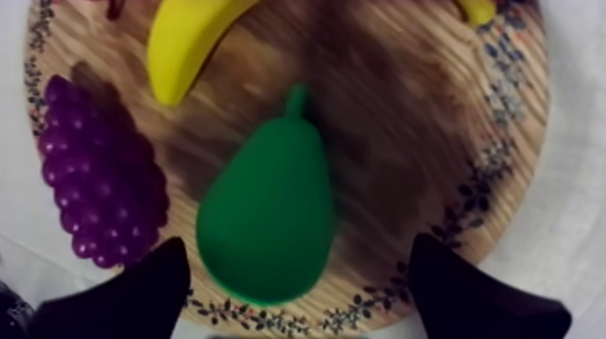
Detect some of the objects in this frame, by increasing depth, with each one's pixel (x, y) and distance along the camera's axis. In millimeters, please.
1. yellow toy banana: [184, 33]; 119 mm
2. green toy pear: [266, 225]; 123 mm
3. round wooden board: [428, 121]; 142 mm
4. purple toy grapes: [110, 195]; 152 mm

